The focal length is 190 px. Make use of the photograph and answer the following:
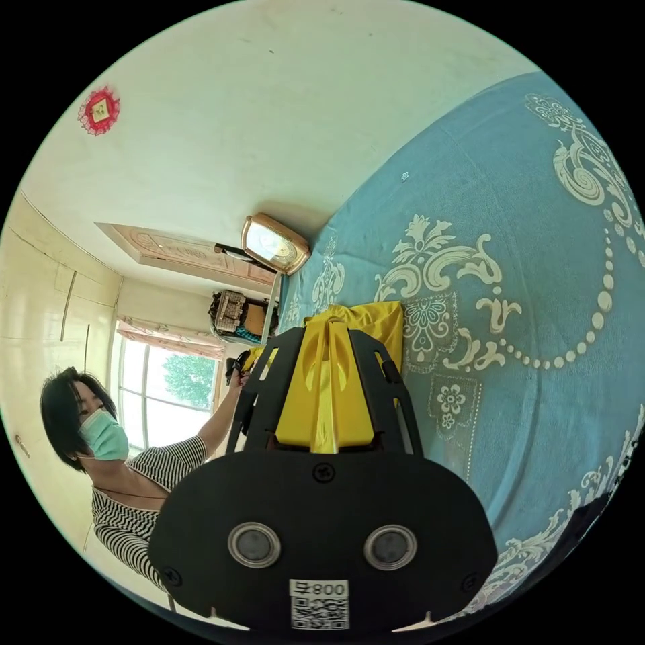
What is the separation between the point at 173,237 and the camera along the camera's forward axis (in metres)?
1.075

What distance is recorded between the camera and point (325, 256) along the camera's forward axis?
642 millimetres

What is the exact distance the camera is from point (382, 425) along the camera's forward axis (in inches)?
2.45

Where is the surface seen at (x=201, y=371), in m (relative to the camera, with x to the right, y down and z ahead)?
(-2.097, 0.750, 2.742)

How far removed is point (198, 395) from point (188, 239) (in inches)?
106.59

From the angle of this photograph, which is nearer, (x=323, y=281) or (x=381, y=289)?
(x=381, y=289)

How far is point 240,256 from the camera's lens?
1.157m

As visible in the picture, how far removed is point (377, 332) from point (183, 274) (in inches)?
88.97

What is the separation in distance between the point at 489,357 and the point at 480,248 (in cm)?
13.2

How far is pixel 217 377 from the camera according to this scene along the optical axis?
2.708 meters

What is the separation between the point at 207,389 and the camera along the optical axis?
277.7 cm

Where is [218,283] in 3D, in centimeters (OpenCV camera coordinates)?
(-122.8, -50.2, 194.5)

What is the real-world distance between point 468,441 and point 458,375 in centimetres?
7.6

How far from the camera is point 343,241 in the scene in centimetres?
53.7

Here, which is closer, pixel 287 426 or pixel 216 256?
pixel 287 426

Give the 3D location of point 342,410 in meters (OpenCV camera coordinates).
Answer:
(0.007, 0.032, 0.069)

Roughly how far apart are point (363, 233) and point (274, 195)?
1.394 feet

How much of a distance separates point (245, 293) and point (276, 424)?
2.383 metres

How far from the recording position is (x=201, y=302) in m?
2.625

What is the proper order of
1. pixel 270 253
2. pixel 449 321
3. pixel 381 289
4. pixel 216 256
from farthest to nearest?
pixel 216 256 → pixel 270 253 → pixel 381 289 → pixel 449 321

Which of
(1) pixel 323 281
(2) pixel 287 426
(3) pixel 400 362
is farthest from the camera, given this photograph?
(1) pixel 323 281

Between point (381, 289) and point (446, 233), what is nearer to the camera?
point (446, 233)

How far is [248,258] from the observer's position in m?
1.180
